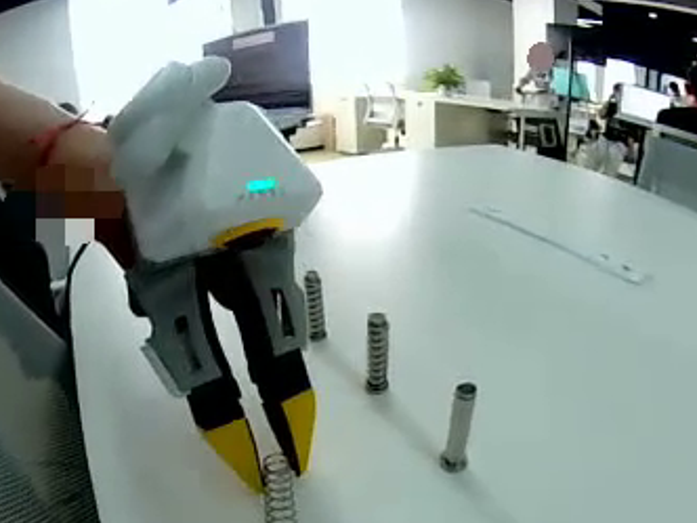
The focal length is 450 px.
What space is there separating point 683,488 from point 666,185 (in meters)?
1.017

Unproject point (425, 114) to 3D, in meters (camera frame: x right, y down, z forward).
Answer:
(0.692, -1.362, 3.883)

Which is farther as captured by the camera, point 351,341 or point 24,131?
point 351,341

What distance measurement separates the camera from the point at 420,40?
4.836m

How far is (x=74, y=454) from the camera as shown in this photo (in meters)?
0.266

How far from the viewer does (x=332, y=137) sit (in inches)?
190.20

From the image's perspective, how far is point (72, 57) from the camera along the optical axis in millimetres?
3143

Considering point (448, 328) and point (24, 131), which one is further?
point (448, 328)

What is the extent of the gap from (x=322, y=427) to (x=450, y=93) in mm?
4594

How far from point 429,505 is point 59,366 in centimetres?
34.9

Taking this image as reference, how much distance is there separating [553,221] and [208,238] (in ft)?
1.996

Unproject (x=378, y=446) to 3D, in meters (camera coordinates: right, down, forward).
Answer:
(0.019, 0.111, 0.252)

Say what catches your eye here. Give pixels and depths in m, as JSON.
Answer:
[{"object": "bare pin", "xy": [460, 429], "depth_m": 0.219}]

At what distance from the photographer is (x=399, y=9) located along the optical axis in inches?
181.33

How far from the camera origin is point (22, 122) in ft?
0.623

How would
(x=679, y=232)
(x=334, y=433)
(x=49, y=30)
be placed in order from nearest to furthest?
1. (x=334, y=433)
2. (x=679, y=232)
3. (x=49, y=30)

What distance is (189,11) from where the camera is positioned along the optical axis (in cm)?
344.4

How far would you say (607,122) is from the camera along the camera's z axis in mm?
3498
